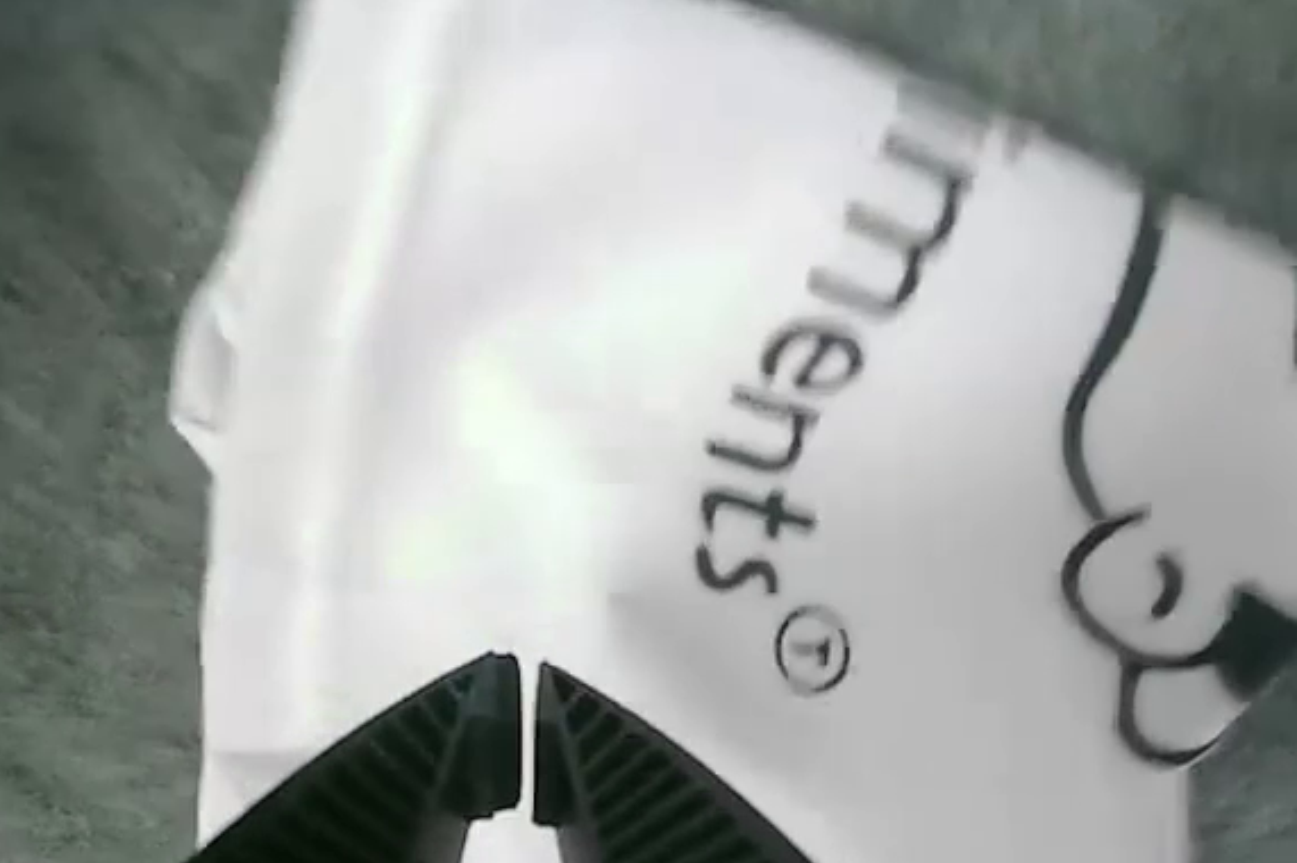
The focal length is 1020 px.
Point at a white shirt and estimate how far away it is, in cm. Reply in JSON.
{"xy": [593, 384], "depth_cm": 15.0}
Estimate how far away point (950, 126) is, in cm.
14.1
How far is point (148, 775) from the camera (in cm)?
19.0
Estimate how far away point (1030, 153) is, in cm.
14.2
